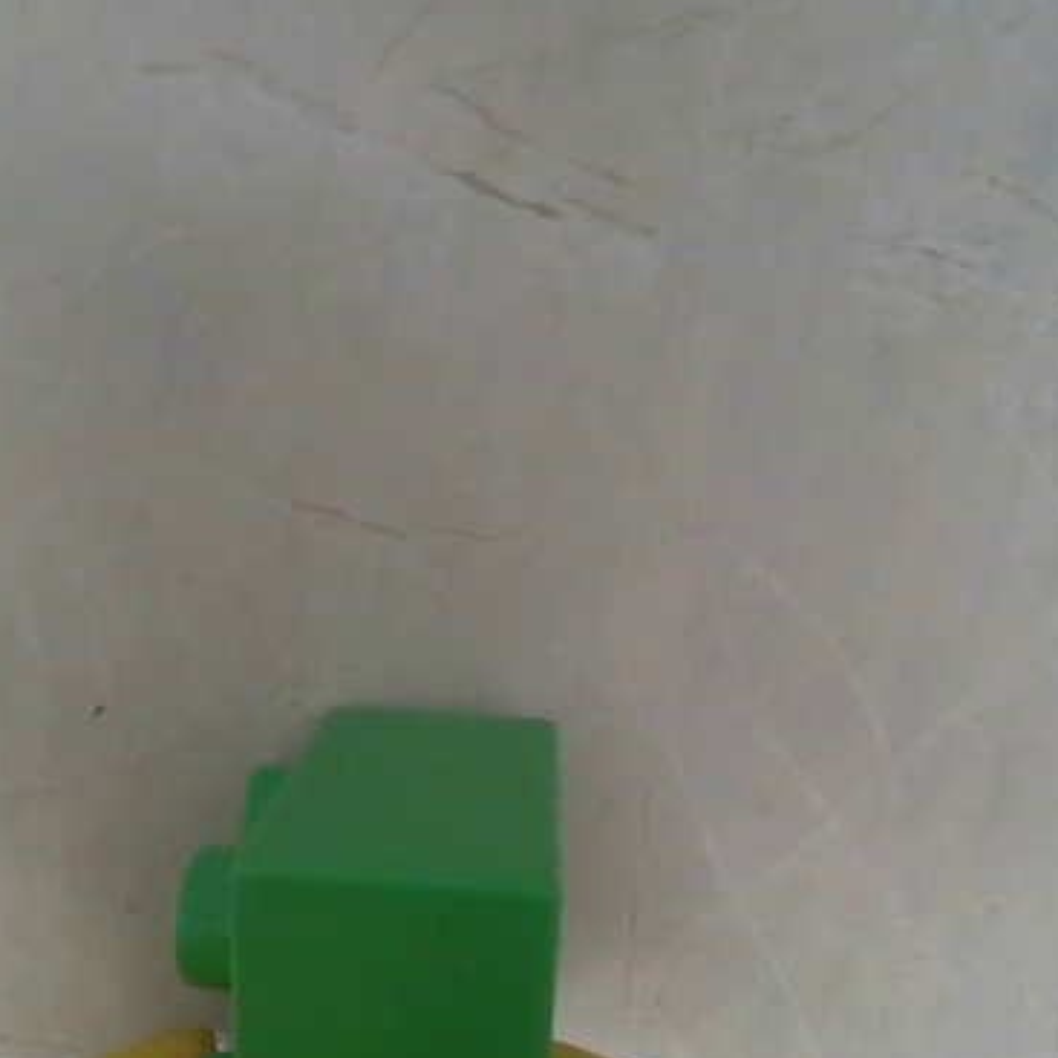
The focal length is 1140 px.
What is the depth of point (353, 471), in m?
0.090
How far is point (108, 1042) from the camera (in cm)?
10.1
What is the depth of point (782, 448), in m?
0.094
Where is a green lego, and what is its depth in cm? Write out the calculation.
Location: (373, 926)
Edge pixels: (234, 1042), (549, 1042)
Apparent size = 549 - 234 = 315 px
Real size: about 1.9 cm
Depth = focal length * real size / apparent size = 1140 * 1.9 / 315 = 6.9 cm
